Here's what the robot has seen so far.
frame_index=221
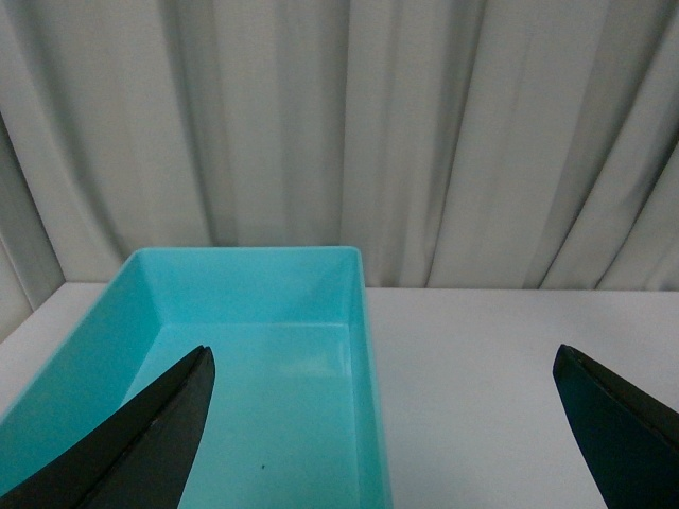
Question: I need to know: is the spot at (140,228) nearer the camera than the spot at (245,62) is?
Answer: no

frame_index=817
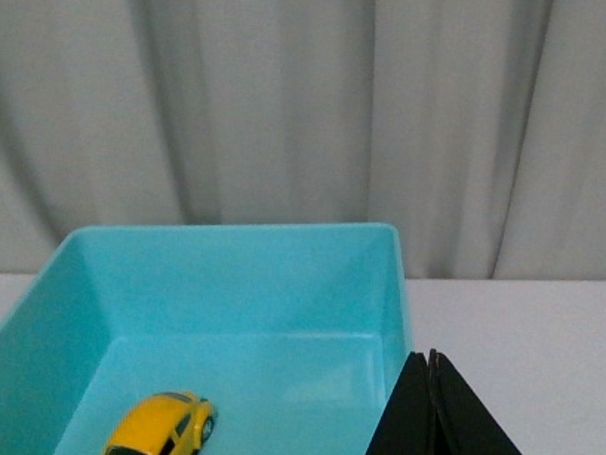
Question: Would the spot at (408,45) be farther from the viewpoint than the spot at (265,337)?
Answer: no

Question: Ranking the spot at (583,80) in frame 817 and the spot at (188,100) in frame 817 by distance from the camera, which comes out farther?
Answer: spot at (188,100) in frame 817

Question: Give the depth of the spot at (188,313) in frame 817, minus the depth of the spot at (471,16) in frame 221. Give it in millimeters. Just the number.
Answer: 78

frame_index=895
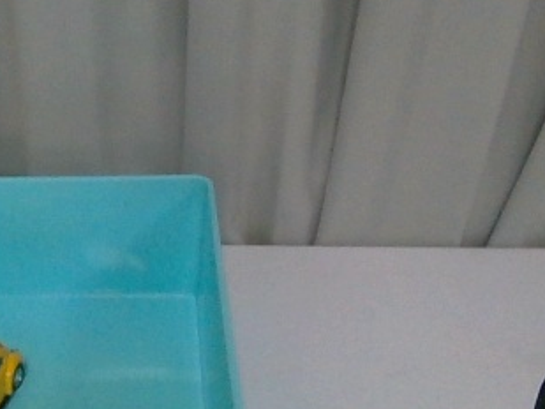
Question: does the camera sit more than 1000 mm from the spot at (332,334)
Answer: no

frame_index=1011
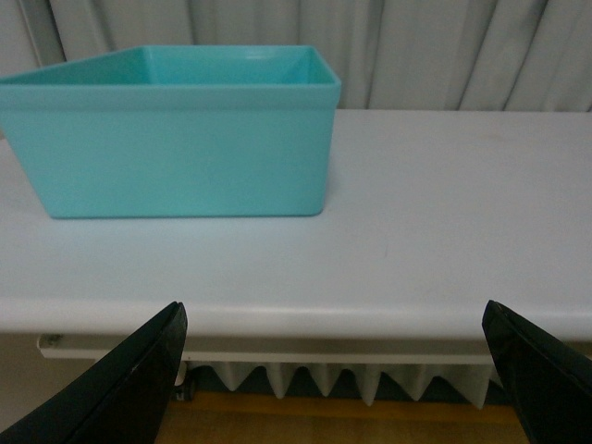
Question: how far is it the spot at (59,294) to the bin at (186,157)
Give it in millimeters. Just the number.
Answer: 132

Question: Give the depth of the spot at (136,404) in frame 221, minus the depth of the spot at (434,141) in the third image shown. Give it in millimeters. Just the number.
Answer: -446

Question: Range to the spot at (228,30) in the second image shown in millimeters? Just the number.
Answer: 428

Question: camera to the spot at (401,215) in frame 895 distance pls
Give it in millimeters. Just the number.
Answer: 557

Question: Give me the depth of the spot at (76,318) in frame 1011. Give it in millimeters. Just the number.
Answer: 244

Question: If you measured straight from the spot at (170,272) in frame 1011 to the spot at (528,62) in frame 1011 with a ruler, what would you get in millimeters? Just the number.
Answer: 608

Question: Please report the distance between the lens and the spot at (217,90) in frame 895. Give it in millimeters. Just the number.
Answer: 486

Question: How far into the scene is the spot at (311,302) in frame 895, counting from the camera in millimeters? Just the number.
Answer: 561

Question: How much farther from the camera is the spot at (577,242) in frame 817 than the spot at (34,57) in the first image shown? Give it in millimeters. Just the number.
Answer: 90

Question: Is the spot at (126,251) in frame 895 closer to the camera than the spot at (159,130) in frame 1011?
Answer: no

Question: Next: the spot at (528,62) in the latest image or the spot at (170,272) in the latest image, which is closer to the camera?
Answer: spot at (170,272) in the latest image

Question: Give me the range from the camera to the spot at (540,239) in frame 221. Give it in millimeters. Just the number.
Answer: 520

